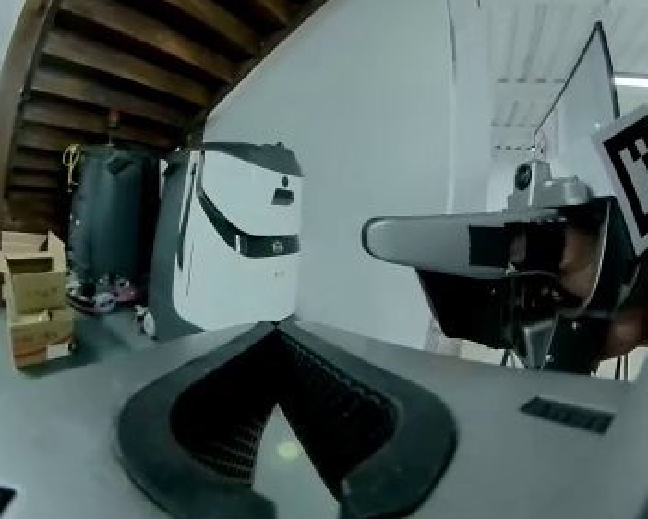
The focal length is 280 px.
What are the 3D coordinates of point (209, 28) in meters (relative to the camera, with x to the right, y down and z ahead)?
(-0.609, -1.281, 1.111)

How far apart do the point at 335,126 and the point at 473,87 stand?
3.741 feet

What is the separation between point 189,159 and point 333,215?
0.802 metres

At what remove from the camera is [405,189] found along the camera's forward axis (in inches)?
51.52

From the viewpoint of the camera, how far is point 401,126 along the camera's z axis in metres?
1.258

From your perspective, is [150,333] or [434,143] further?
[150,333]

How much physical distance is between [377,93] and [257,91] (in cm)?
86.9

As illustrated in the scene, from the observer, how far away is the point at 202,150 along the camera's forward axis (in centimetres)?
109.5

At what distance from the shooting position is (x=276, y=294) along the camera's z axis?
4.304 feet

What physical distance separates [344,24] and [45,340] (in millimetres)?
2261

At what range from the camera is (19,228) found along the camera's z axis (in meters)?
1.584

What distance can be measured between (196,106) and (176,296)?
4.600ft

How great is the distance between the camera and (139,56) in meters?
1.111

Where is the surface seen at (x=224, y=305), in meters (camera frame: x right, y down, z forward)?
(-0.414, 0.208, 1.152)

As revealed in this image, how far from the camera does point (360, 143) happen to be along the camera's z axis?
1366 millimetres

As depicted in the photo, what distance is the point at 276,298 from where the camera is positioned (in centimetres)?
131.8

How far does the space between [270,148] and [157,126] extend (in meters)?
1.341

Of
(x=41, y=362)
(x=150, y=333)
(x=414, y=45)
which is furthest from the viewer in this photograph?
(x=150, y=333)

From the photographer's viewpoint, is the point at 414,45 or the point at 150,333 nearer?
the point at 414,45

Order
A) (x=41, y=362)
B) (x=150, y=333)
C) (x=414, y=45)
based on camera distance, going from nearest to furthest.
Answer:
(x=41, y=362) → (x=414, y=45) → (x=150, y=333)

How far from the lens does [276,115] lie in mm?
1579

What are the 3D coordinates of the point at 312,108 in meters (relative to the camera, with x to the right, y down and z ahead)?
(-0.041, -0.872, 1.455)

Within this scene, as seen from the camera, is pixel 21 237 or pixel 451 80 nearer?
pixel 451 80
